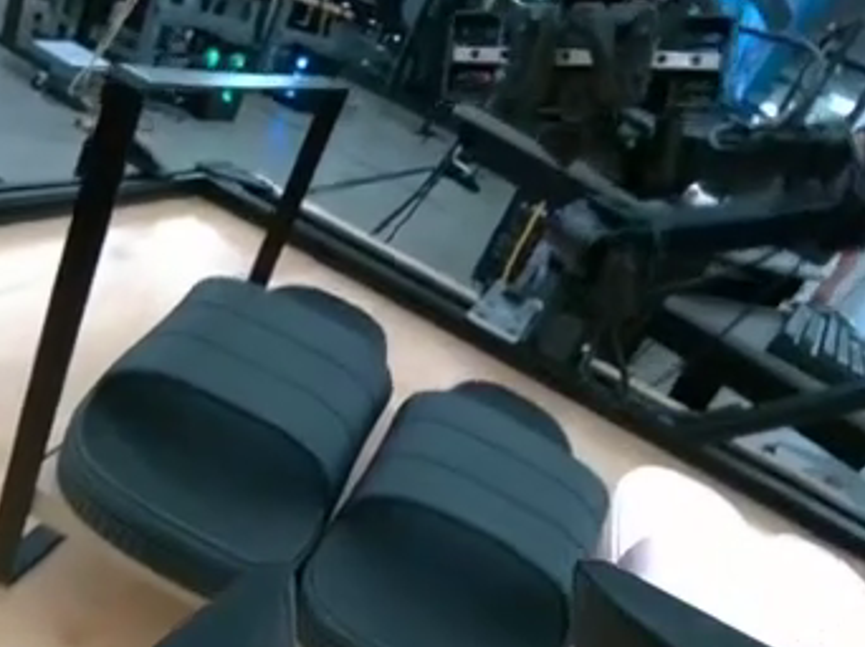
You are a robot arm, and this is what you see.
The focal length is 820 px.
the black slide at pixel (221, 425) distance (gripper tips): 183 mm
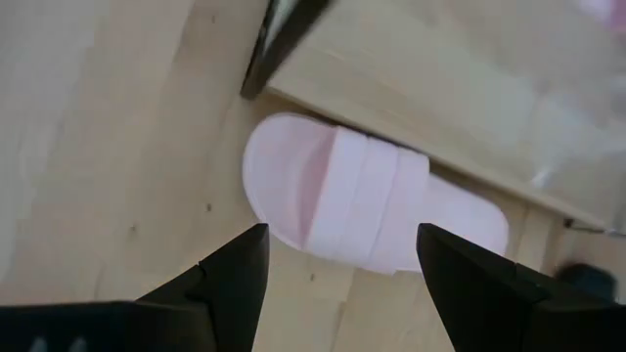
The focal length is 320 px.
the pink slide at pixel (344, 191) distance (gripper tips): 108 mm
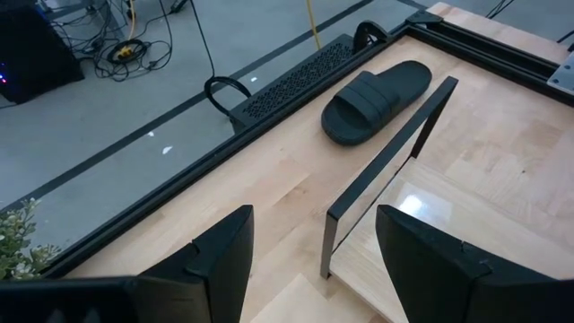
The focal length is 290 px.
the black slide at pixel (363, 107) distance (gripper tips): 376 mm
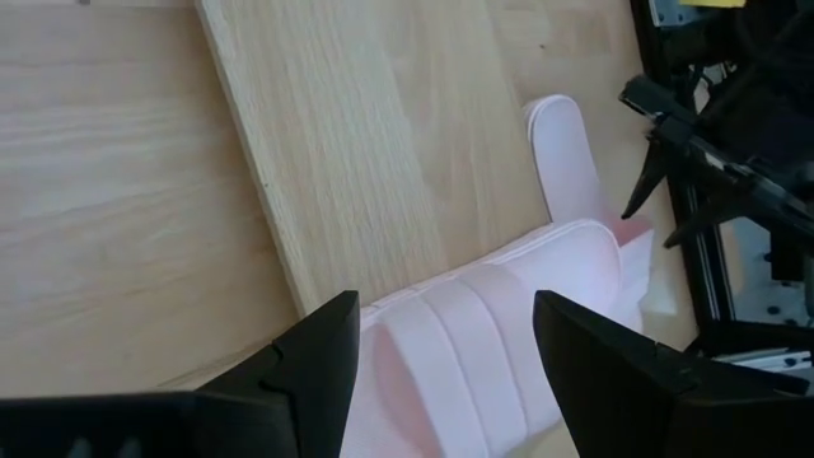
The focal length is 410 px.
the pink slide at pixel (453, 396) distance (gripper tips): 94 mm
